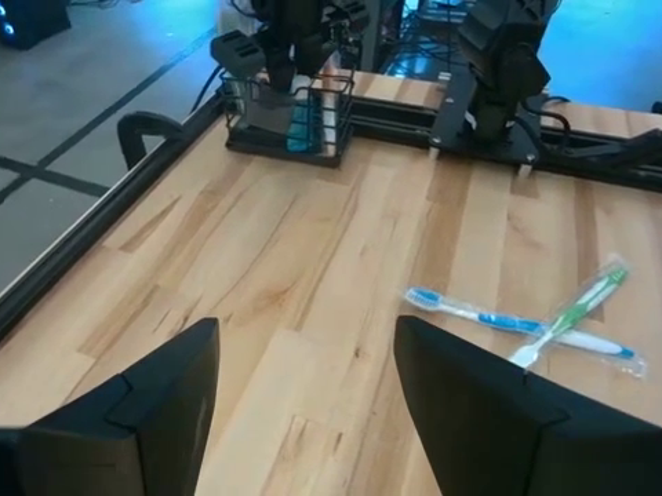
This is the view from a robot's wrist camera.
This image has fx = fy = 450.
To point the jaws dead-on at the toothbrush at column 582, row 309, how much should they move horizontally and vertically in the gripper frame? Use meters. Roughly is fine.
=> 0.26 meters right, 0.12 meters down
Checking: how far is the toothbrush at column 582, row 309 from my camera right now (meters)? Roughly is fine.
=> ~0.39 meters
